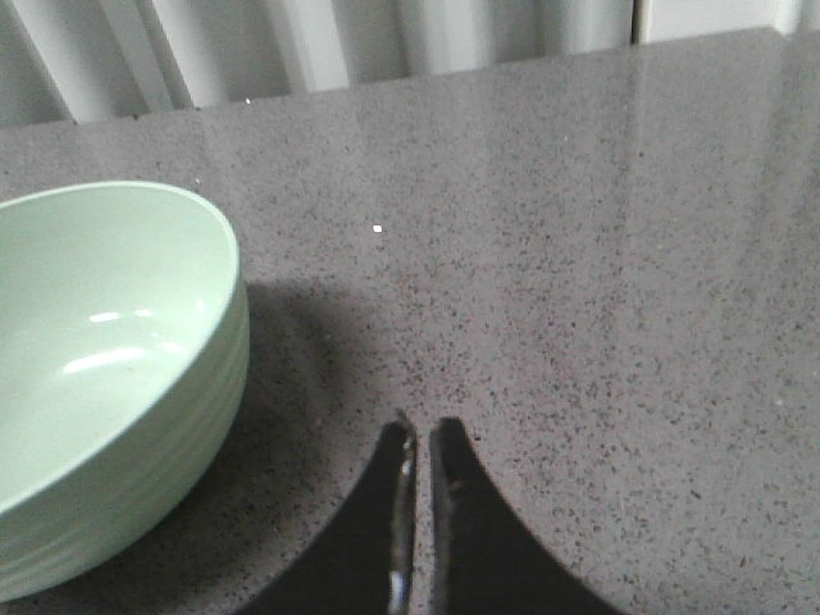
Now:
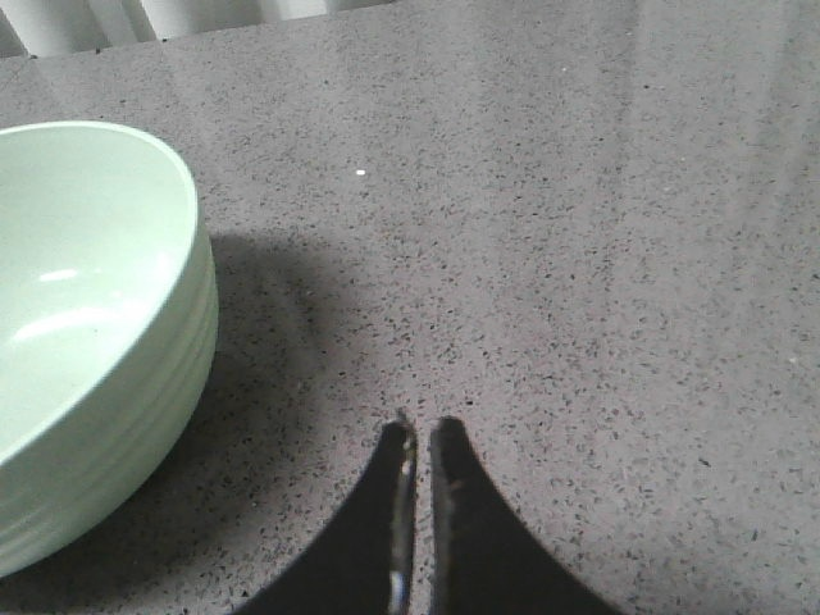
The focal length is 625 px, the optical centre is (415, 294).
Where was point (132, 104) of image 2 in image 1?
[167, 166]
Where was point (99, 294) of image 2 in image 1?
[136, 335]
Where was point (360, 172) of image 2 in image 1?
[377, 228]
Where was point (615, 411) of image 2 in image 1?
[613, 448]
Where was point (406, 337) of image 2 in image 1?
[419, 378]
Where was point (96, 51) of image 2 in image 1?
[134, 118]
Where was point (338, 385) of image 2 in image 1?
[355, 421]
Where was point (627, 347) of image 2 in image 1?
[624, 389]
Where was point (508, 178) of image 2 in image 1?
[513, 235]
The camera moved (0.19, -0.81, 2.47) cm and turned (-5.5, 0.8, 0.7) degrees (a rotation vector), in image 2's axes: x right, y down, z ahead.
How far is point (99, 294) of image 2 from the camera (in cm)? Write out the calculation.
Same point in image 1: (136, 335)
Lens distortion: small
With the camera's turn undone = (136, 335) rotated by (5.5, -0.8, -0.7) degrees = (126, 278)
Disparity in x = 126 - 99 = 27 px
Pixels from centre = 126 - 415 = -289 px
Depth = (focal length * move right - pixels from centre * move ahead) / disparity = (625 * 0.19 - (-289) * 2.47) / 27 = (118.75 - (-713.83)) / 27 = 832.58 / 27 = 30.8 cm
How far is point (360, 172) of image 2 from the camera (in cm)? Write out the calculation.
Same point in image 1: (377, 228)
Lens distortion: small
With the camera's turn undone = (377, 228) rotated by (5.5, -0.8, -0.7) degrees = (366, 167)
Disparity in x = 366 - 360 = 6 px, too small to triangulate
Depth ~ 38.3 cm
